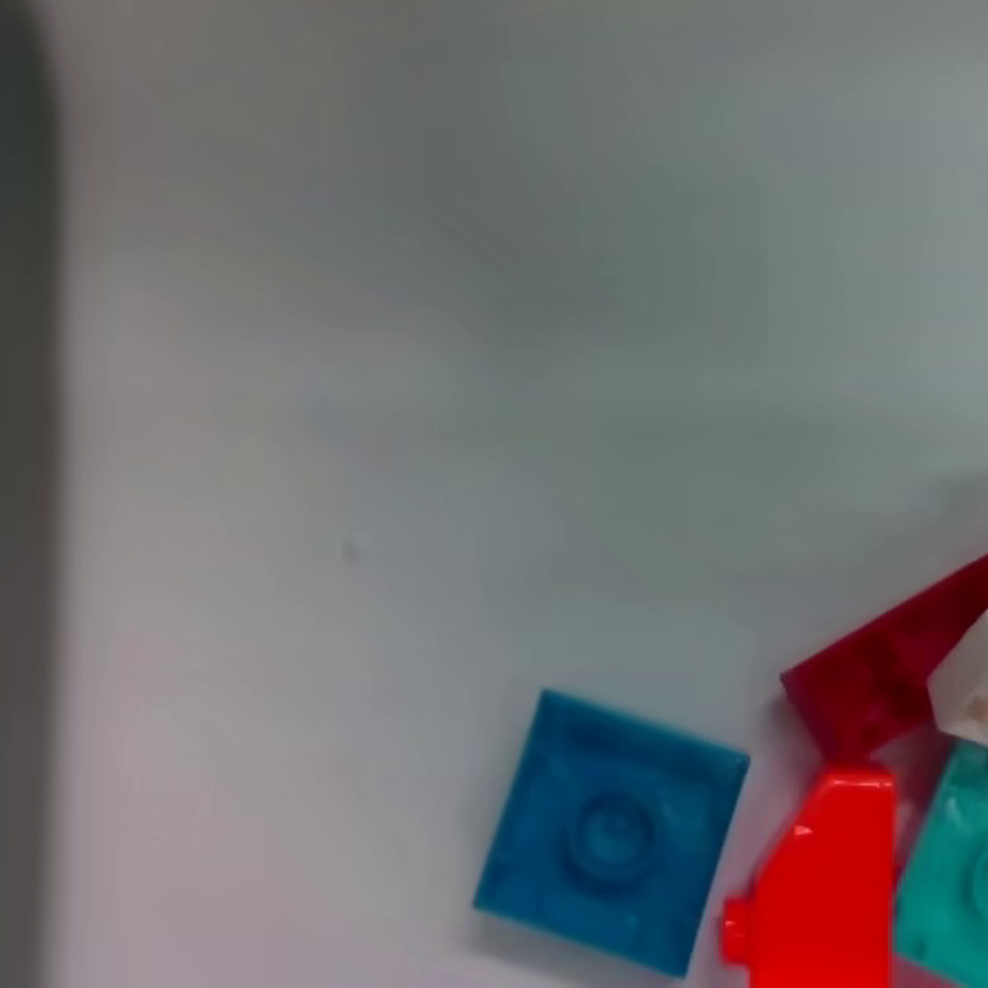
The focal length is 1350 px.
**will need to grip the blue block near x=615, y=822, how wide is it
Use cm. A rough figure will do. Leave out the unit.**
3

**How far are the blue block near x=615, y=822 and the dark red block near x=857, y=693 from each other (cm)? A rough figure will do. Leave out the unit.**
4

